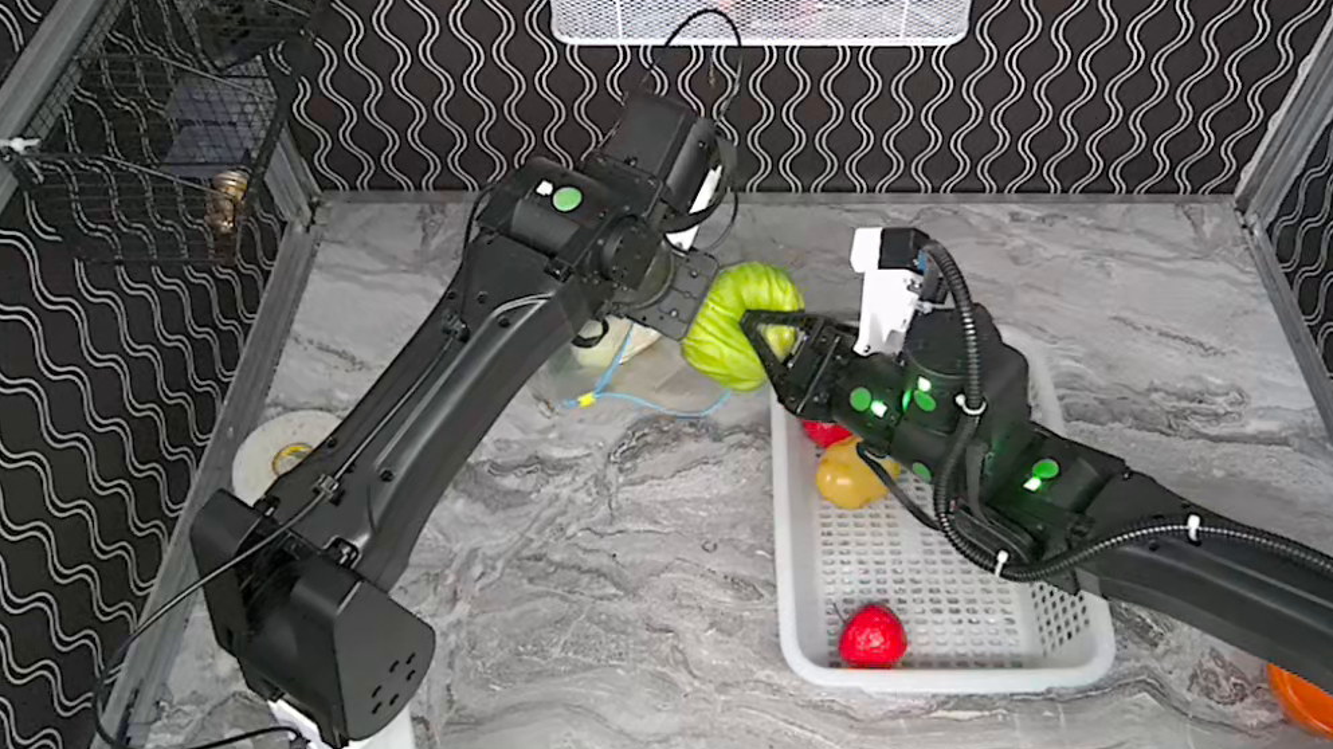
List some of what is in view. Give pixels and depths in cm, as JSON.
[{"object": "red toy fruit front", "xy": [871, 636], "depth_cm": 82.9}]
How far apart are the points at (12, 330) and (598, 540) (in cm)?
50.7
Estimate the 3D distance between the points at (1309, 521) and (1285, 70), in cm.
50.3
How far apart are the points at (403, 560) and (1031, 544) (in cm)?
34.7
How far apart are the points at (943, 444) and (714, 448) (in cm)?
44.2
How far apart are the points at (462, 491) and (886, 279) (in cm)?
51.3
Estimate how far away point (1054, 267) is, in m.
1.171
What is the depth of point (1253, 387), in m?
1.060
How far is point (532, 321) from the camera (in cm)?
51.2
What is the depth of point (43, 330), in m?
0.800
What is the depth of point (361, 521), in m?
0.455
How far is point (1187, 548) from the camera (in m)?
0.527
